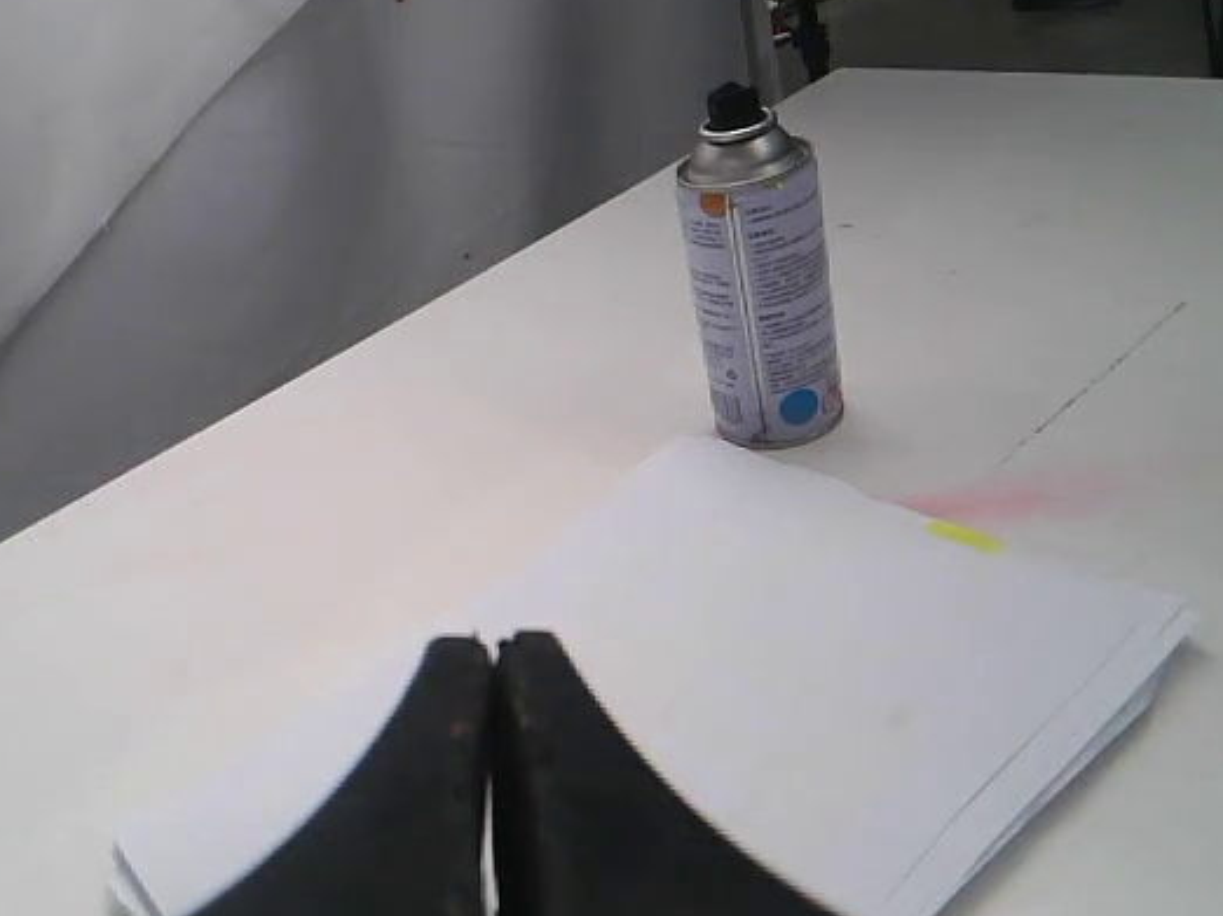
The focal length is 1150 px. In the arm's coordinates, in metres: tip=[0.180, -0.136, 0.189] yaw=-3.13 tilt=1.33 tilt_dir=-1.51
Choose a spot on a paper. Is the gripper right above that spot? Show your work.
Paper: pixel (769, 673)
Spot straight below the gripper: below the picture
Gap right in the picture: about 0.055 m
Gap up in the picture: about 0.215 m
Picture right, in the arm's axes = (cos(yaw), sin(yaw)) = (cos(-3.13), sin(-3.13)) = (-1.000, -0.012)
Picture up, in the arm's axes = (-sin(yaw), cos(yaw)) = (0.012, -1.000)
Move = gap right * picture right + gap up * picture up = 0.055 * (-1.000, -0.012) + 0.215 * (0.012, -1.000) = (-0.052, -0.216) m
Target = tip + move = (0.180, -0.136) + (-0.052, -0.216) = (0.128, -0.352) m
Length of the move = sqrt((-0.052)^2 + (-0.216)^2) = 0.222 m
Lined up (within 0.02 m)? 0.222 >= 0.02, so no
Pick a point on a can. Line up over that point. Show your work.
Can: pixel (760, 298)
Spot straight below the gripper: below the picture
Gap right in the picture: about 0.087 m
Gap up in the picture: about 0.366 m
Picture right, in the arm's axes = (cos(yaw), sin(yaw)) = (cos(-3.13), sin(-3.13)) = (-1.000, -0.012)
Picture up, in the arm's axes = (-sin(yaw), cos(yaw)) = (0.012, -1.000)
Move = gap right * picture right + gap up * picture up = 0.087 * (-1.000, -0.012) + 0.366 * (0.012, -1.000) = (-0.083, -0.367) m
Target = tip + move = (0.180, -0.136) + (-0.083, -0.367) = (0.097, -0.503) m
Length of the move = sqrt((-0.083)^2 + (-0.367)^2) = 0.376 m
Already lined up (within 0.02 m)? 0.376 >= 0.02, so no
